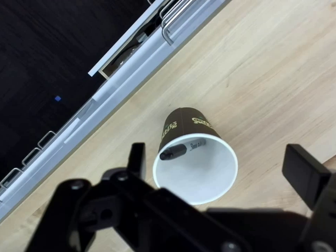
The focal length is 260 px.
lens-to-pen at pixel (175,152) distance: 263 mm
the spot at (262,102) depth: 351 mm
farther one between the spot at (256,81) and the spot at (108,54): the spot at (108,54)
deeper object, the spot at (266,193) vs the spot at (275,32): the spot at (266,193)
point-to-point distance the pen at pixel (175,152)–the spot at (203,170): 73 mm
